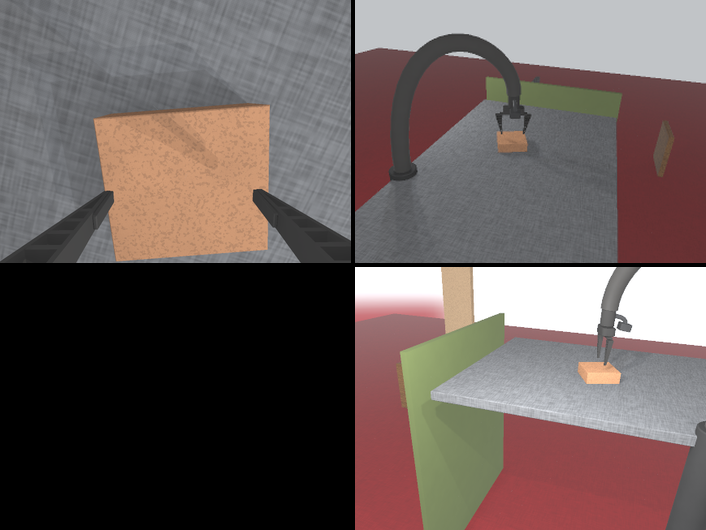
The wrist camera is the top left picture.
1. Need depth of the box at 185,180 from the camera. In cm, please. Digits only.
13.0
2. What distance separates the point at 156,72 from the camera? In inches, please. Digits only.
6.0
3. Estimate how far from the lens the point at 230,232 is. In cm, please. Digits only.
13.9
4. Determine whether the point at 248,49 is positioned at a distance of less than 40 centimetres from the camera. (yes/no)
yes
